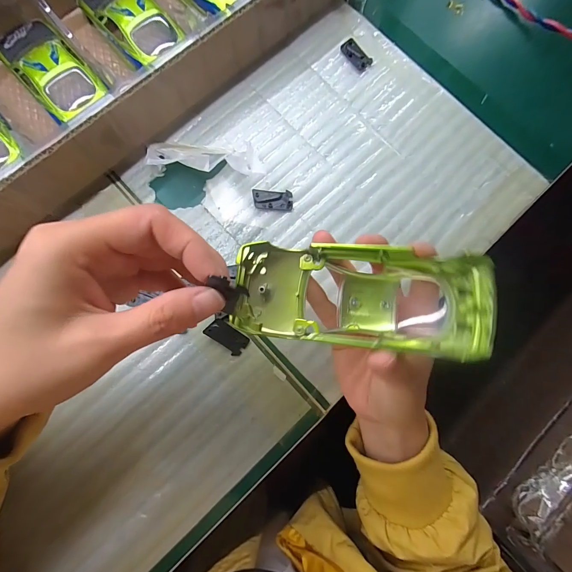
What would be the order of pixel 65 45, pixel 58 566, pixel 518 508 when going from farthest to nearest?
pixel 518 508 → pixel 65 45 → pixel 58 566

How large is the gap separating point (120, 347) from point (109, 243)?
0.041 meters

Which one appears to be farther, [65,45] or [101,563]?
[65,45]

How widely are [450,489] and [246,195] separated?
0.300m

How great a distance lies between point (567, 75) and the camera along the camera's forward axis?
290 mm

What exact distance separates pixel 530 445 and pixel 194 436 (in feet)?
1.622

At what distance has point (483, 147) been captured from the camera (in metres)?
0.278

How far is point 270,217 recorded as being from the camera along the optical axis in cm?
26.3

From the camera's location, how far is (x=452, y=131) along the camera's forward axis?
0.909ft

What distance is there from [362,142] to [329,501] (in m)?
0.352

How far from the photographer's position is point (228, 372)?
0.800 ft

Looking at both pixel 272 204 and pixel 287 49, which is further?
pixel 287 49

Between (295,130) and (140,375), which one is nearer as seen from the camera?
(140,375)

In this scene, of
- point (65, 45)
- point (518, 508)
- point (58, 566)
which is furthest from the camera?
point (518, 508)

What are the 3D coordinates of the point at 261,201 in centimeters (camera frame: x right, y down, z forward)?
(-2.1, -7.2, 26.4)

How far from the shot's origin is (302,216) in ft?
0.865

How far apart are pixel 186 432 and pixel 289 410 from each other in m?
0.079

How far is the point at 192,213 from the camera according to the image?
0.267 meters

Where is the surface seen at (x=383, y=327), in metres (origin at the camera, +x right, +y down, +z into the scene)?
(0.057, 0.024, 0.181)

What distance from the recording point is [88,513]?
0.223m

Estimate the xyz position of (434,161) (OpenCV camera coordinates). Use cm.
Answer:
(13.2, -11.1, 27.4)

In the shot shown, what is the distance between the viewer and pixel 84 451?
0.231 metres

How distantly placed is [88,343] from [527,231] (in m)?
1.487
